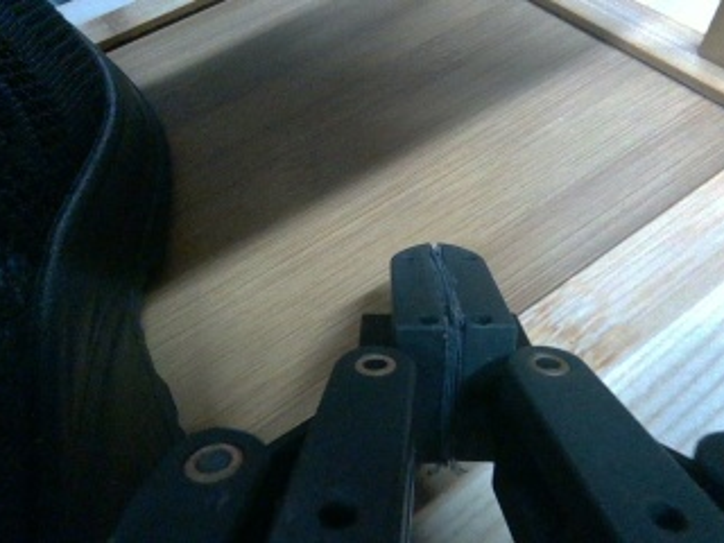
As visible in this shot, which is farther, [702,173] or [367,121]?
[367,121]

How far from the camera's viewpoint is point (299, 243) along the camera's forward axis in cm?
13.5

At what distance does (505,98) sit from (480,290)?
3.75 inches

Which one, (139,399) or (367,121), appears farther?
(367,121)

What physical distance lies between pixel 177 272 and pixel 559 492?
0.369 ft

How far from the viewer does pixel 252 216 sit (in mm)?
144

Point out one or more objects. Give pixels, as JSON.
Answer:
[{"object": "dark shoe", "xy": [7, 227]}]

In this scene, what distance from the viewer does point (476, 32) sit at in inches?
6.84

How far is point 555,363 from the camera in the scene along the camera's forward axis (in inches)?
2.78

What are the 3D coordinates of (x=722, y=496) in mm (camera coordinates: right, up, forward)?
(38, -24, 50)

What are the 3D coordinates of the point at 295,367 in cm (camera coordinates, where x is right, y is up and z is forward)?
(-1.5, -2.2, 11.6)

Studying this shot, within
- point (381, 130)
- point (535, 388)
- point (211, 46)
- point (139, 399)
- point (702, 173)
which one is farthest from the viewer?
point (211, 46)

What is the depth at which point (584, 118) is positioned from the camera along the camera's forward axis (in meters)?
0.14

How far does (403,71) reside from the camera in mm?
169

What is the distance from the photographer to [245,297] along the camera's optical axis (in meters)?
0.13

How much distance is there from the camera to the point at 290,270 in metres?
0.13

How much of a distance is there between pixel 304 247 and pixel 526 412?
8.4cm

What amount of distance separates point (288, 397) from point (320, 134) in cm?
8.5
